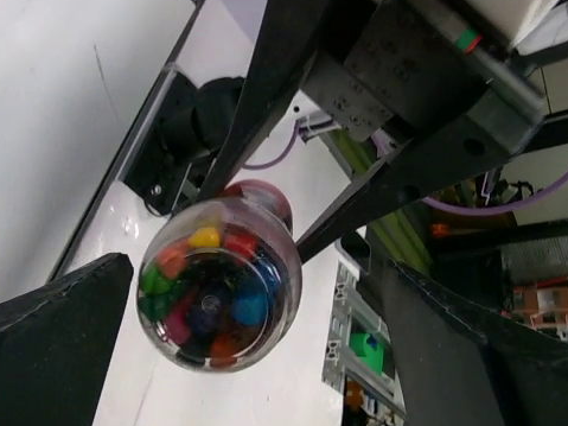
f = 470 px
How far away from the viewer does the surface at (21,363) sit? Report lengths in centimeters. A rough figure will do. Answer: Roughly 9 centimeters.
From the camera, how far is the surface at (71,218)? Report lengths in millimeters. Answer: Around 467 millimeters.
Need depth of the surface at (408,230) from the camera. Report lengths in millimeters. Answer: Maybe 3987 millimeters.
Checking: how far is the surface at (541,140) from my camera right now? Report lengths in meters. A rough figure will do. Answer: Close to 3.26 meters.
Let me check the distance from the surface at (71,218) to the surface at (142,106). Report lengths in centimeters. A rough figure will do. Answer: Approximately 18 centimeters.
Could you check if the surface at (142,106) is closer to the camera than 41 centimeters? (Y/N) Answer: N
